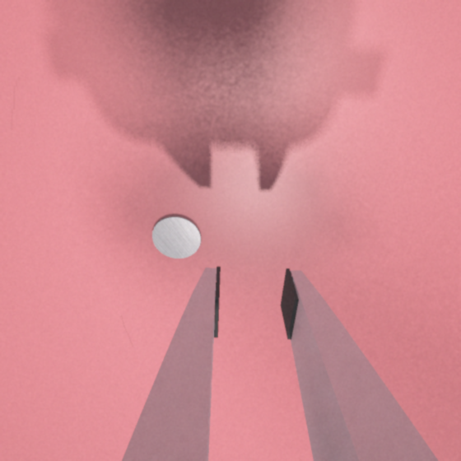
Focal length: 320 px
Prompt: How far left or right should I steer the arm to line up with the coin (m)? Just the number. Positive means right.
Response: -0.031

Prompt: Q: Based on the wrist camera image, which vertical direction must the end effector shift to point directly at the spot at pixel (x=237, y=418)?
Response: down

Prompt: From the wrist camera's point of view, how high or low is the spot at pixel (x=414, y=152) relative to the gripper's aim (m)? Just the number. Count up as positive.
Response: 0.028

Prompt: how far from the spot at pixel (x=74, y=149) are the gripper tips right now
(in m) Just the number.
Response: 0.092

